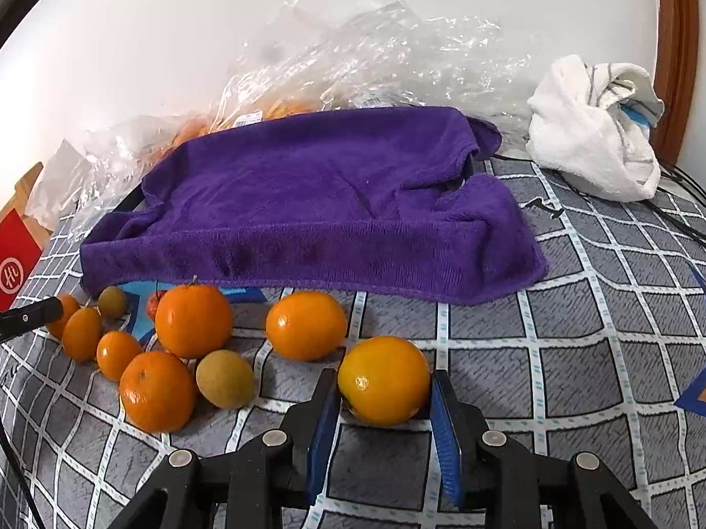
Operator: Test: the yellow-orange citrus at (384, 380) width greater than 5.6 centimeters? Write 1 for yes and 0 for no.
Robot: 0
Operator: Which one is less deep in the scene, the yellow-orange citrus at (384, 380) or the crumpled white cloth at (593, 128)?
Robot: yellow-orange citrus
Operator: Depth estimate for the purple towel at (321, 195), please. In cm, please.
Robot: 22.8
